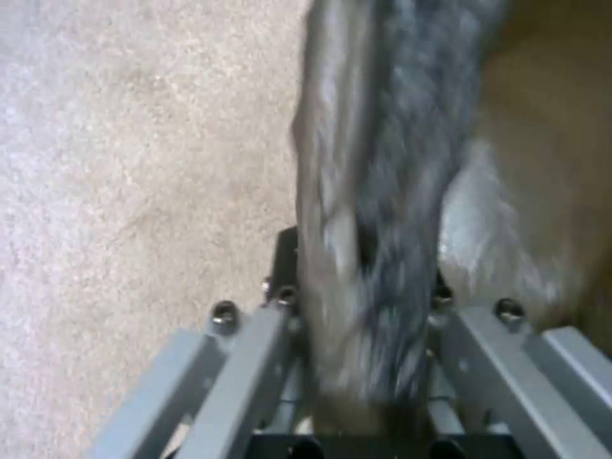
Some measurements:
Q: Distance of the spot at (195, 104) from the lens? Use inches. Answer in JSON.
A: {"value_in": 12.4}
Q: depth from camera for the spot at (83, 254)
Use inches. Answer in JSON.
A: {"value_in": 10.5}
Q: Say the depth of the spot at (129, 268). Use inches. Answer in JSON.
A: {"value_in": 10.5}
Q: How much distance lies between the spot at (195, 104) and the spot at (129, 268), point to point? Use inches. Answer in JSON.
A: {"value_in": 5.3}
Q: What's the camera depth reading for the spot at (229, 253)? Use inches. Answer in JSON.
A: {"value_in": 11.1}
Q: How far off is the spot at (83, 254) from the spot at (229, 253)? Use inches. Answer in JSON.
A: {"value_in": 4.8}
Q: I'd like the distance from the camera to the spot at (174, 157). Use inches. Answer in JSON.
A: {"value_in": 11.7}
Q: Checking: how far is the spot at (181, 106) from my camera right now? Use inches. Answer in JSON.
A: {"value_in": 12.3}
